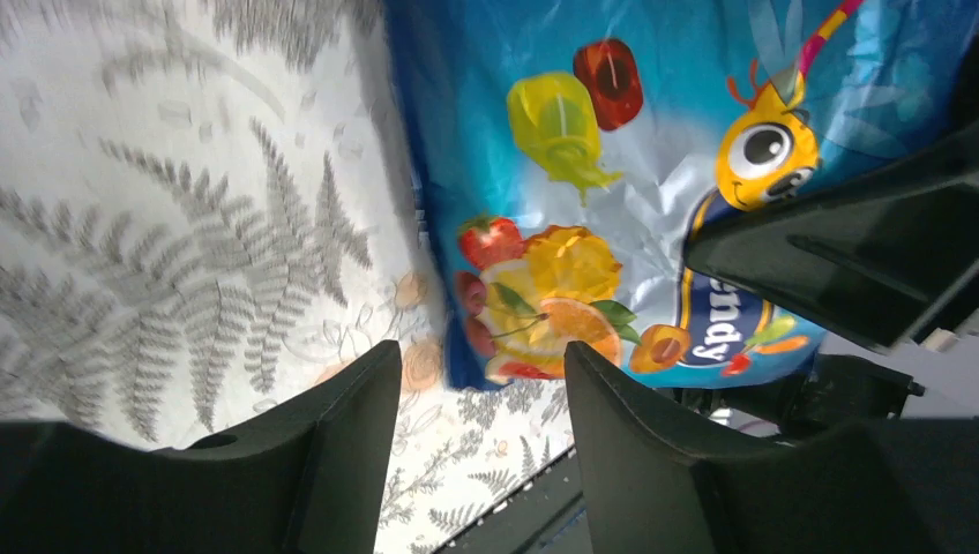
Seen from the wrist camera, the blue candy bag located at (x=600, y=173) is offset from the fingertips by 39 millimeters right.
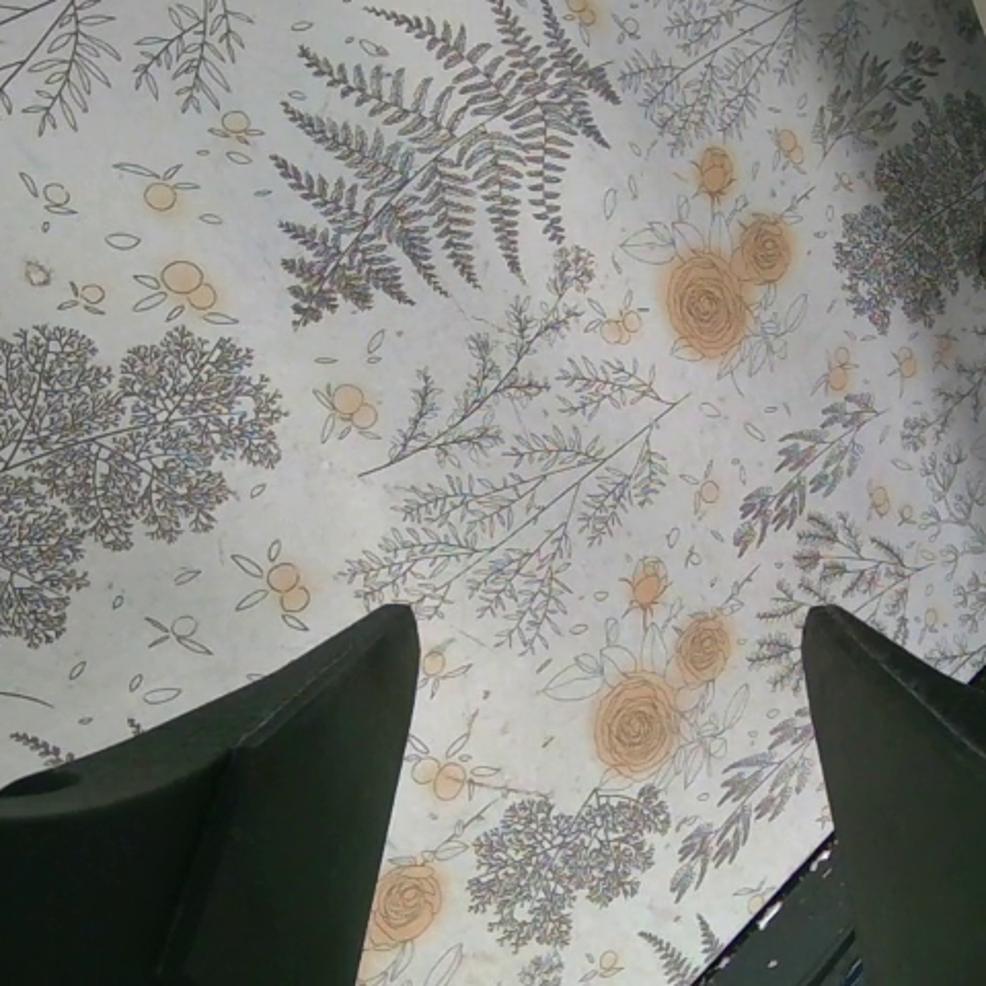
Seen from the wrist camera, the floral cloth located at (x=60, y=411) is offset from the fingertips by 158 millimeters left.
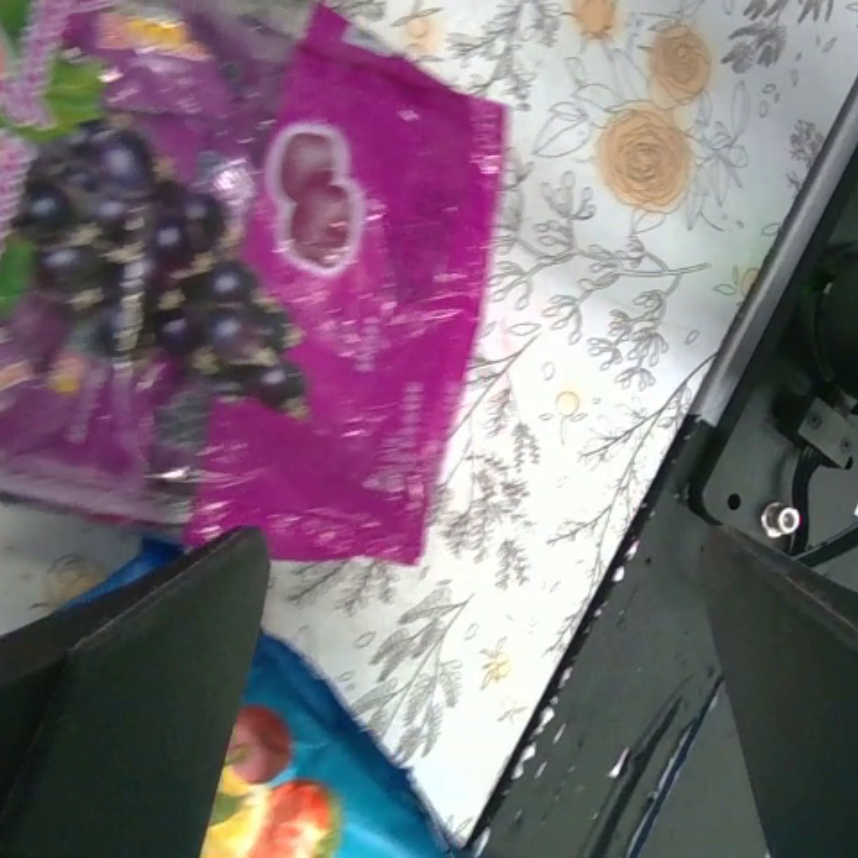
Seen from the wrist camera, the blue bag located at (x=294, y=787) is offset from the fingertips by 54 millimeters left.
